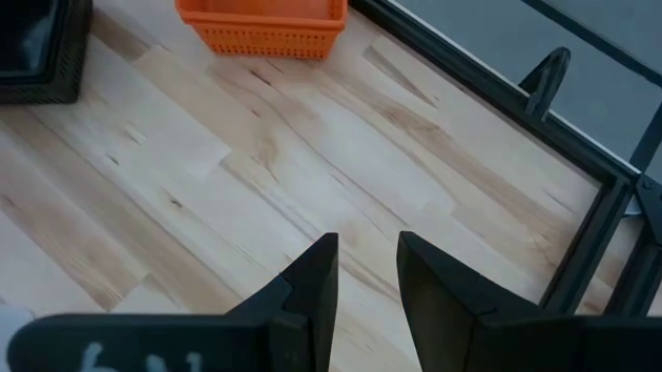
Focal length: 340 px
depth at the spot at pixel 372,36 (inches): 16
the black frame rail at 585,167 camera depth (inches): 14
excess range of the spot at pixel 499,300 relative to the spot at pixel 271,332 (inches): 1
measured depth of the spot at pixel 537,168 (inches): 14
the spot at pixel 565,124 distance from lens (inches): 14
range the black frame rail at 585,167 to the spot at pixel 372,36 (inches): 11
